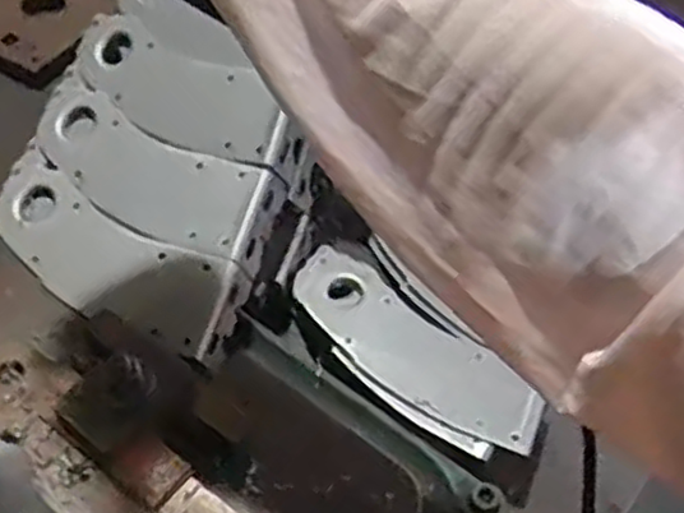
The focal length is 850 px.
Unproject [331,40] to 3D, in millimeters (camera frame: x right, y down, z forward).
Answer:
(-3, -64, 253)

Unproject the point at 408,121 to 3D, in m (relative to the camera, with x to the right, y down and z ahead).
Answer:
(0.020, -0.040, 0.251)

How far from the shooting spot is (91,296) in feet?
1.645

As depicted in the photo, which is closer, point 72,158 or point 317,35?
point 317,35

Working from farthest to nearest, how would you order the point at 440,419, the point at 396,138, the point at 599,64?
the point at 440,419
the point at 396,138
the point at 599,64

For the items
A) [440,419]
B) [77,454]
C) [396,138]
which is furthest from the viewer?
[440,419]

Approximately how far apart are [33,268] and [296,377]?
0.576 ft

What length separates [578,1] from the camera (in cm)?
23.0

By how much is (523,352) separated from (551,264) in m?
0.034

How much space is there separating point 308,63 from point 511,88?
0.066m

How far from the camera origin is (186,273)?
1.621ft

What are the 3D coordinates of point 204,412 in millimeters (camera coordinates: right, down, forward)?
(-71, 80, 435)

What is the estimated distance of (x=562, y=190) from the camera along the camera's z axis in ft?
0.778

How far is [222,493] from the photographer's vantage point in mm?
437

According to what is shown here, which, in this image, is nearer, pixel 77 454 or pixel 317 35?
pixel 317 35

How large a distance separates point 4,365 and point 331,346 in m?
0.197

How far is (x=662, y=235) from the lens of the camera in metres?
0.229

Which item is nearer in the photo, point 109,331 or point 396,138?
point 396,138

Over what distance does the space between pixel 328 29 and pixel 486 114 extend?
0.177 ft

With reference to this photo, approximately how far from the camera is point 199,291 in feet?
1.618

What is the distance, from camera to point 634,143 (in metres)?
0.223

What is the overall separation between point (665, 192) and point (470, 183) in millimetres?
53

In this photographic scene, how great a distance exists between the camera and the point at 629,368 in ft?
0.802
